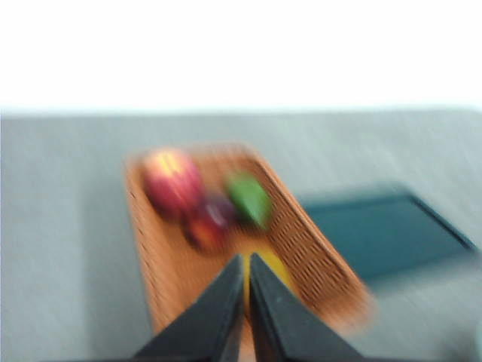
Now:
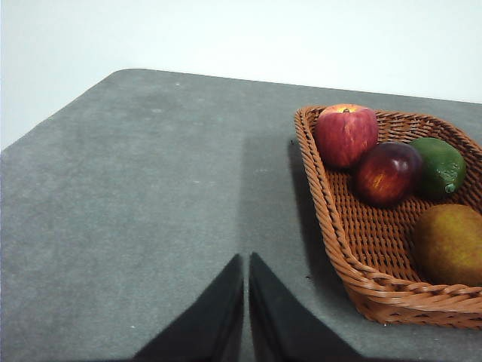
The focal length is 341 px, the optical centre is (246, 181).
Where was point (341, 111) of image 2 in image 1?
[168, 173]
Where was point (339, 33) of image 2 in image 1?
[167, 67]
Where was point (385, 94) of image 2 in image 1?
[220, 115]
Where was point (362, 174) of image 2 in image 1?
[195, 230]
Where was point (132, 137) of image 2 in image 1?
out of view
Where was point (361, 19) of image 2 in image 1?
[184, 53]
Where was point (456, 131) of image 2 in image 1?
[265, 169]
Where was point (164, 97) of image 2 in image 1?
out of view
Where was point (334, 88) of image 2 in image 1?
[173, 115]
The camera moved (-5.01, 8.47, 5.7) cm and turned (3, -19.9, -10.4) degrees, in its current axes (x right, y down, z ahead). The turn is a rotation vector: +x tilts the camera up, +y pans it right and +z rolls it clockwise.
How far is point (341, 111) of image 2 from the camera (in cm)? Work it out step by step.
In image 1: (168, 173)
Lens distortion: small
Corrected for the turn = (168, 173) rotated by (-3, 19.9, 10.4) degrees = (288, 188)
Disparity in y = 188 - 111 = 77 px
Pixels from centre = 188 - 181 = 7 px
Depth = (focal length * move down - pixels from centre * move ahead) / disparity = (341 * 8.47 - 7 * 5.7) / 77 = (2888.27 - 39.9) / 77 = 2848.37 / 77 = 37.0 cm
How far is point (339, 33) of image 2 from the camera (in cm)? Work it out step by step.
In image 1: (167, 67)
Lens distortion: small
Corrected for the turn = (167, 67) rotated by (-3, 19.9, 10.4) degrees = (306, 86)
Disparity in y = 86 - 33 = 53 px
Pixels from centre = 86 - 181 = -95 px
Depth = (focal length * move down - pixels from centre * move ahead) / disparity = (341 * 8.47 - (-95) * 5.7) / 53 = (2888.27 - (-541.5)) / 53 = 3429.77 / 53 = 64.7 cm
